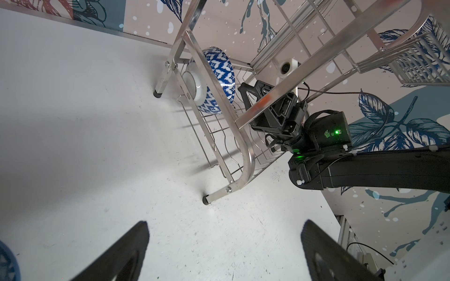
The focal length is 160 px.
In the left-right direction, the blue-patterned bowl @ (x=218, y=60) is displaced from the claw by six millimetres to the left.
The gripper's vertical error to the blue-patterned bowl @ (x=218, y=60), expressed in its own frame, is seventy-seven millimetres up.
